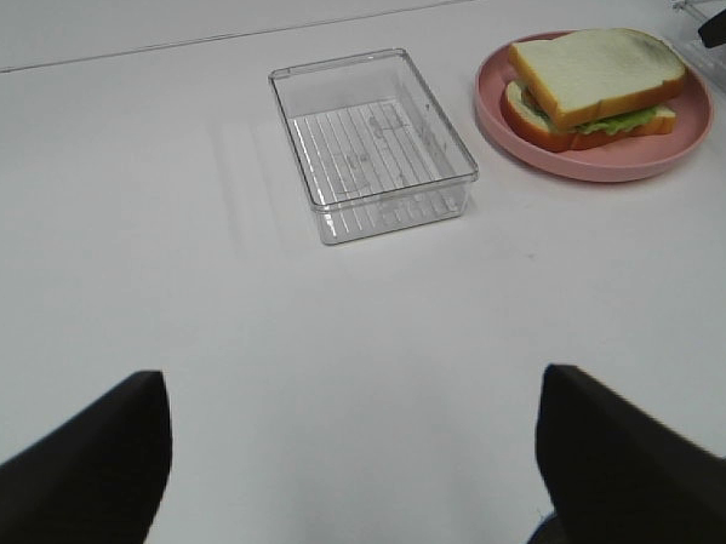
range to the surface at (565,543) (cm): 34
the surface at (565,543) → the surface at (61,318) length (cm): 36
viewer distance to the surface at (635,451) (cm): 9
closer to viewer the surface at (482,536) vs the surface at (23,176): surface at (482,536)
